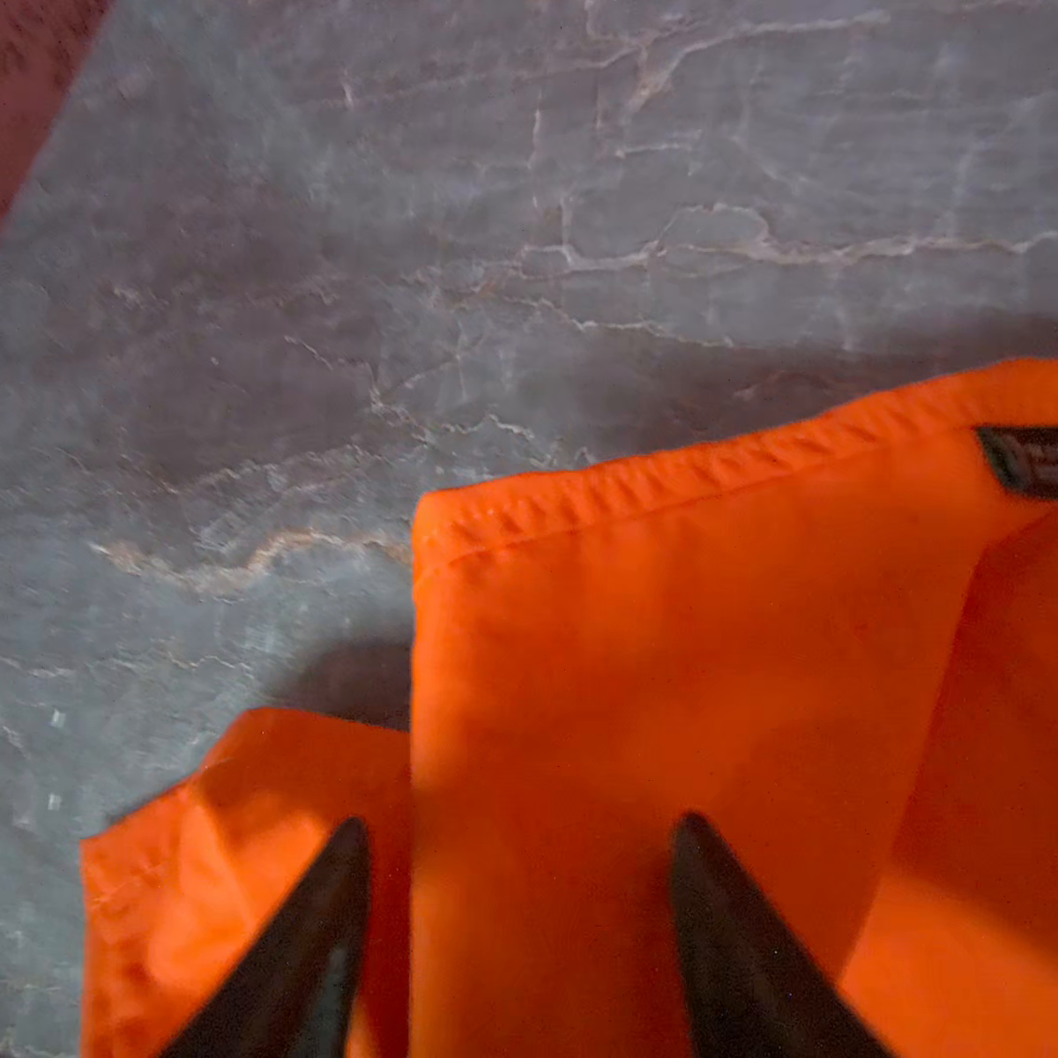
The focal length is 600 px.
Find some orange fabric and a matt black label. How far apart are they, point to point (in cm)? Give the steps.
Orange fabric: pixel (1002, 718), depth ≈ 11.9 cm
Matt black label: pixel (1049, 460), depth ≈ 11.2 cm
Difference across the image ≈ 4.8 cm
Depth difference = 11.9 - 11.2 = 0.7 cm
Distance = sqrt(difference across the image^2 + depth difference^2) = sqrt(4.8^2 + 0.7^2) = 4.9 cm
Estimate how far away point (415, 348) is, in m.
0.213
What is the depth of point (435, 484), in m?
0.195
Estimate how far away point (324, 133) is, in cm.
26.3
